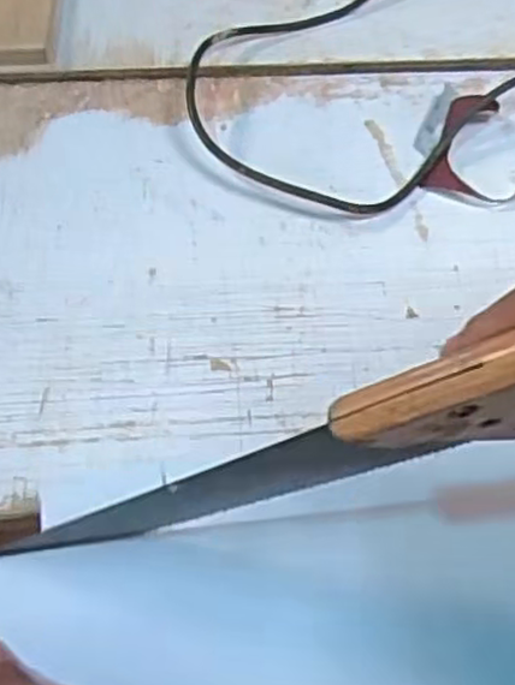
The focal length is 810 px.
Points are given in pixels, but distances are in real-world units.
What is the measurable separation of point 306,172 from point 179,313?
0.501ft

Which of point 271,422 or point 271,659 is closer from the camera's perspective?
point 271,659

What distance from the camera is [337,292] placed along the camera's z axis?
1.852 feet

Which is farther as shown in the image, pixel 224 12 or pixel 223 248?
pixel 224 12

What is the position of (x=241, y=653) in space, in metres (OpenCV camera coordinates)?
(-0.008, 0.151, 0.433)

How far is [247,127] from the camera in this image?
0.63 meters

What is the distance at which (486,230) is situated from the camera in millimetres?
604

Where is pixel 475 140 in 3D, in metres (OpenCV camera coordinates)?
(0.181, -0.167, 0.652)

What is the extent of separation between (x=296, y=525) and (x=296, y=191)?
24.7cm

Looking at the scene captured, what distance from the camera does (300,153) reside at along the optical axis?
62.5 cm

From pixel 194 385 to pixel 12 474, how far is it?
118mm

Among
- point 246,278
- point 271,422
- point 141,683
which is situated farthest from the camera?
point 246,278

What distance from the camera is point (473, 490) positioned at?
0.48 metres

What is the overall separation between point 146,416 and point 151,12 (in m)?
0.39

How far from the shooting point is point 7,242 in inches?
22.68

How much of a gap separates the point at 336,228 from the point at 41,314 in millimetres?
218

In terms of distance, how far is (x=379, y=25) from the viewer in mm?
708

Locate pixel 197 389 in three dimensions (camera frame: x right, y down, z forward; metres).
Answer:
(-0.037, 0.028, 0.521)

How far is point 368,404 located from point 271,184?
31.3 centimetres

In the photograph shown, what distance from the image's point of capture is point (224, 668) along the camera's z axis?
429mm

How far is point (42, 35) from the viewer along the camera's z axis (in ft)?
2.18

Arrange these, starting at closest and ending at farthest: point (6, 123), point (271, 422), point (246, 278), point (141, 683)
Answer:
1. point (141, 683)
2. point (271, 422)
3. point (246, 278)
4. point (6, 123)

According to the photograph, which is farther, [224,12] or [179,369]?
[224,12]
